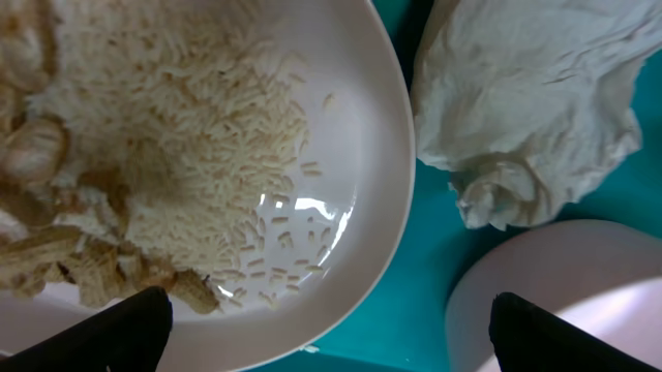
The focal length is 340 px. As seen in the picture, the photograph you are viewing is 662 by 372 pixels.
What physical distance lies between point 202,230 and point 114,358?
0.197ft

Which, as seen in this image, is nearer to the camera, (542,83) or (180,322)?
(542,83)

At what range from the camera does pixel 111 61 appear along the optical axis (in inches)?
3.66

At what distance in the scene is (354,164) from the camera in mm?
124

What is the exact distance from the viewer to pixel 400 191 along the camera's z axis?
111mm

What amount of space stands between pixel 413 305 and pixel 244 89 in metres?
0.13

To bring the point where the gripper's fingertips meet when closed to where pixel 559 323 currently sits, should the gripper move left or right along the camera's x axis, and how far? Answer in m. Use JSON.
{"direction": "right", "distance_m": 0.050}

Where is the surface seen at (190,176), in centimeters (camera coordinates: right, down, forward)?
(-4.7, -0.4, 11.1)

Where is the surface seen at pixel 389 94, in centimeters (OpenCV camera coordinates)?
(1.7, -2.7, 9.8)

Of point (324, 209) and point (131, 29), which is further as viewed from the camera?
point (324, 209)

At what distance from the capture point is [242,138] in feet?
0.36

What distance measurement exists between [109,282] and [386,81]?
0.12 m

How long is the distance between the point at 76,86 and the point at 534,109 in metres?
0.12

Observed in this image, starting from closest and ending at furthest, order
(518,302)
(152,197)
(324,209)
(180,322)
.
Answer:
(518,302) < (152,197) < (324,209) < (180,322)

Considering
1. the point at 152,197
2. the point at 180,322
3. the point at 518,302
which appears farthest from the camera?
the point at 180,322

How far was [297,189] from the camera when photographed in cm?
12.8

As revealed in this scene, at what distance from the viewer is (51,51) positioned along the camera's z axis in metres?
0.09

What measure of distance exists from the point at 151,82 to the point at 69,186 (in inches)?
1.63

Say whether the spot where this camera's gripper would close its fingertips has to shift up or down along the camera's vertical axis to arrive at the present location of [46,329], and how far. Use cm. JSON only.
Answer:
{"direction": "down", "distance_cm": 2.6}

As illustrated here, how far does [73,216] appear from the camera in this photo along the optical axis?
0.356 ft

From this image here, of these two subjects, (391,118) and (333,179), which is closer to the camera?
(391,118)

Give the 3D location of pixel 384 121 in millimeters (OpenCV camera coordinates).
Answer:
(16, -20, 105)

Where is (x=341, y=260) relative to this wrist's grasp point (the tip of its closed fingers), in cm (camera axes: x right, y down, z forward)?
(0.5, -0.3, 4.4)

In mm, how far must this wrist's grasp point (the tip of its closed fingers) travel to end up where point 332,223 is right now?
46

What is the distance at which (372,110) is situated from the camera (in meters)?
0.11

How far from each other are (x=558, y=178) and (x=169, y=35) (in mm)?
115

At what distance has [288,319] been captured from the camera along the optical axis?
0.15 meters
